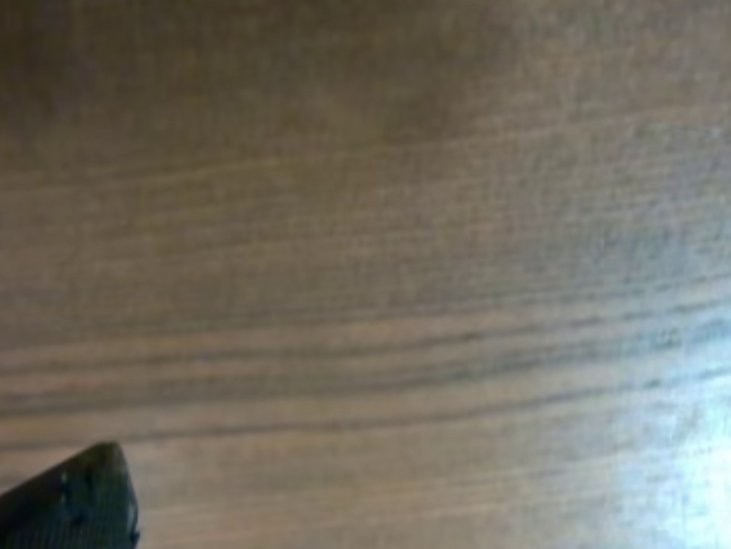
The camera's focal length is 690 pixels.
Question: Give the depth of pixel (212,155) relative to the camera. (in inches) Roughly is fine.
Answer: 6 inches

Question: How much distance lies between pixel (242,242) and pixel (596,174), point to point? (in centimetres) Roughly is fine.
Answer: 8 centimetres

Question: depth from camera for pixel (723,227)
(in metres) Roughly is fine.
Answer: 0.15 metres

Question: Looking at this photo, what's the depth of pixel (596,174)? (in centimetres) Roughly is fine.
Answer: 15 centimetres

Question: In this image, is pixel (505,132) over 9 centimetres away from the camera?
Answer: Yes

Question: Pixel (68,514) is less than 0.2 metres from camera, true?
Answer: Yes

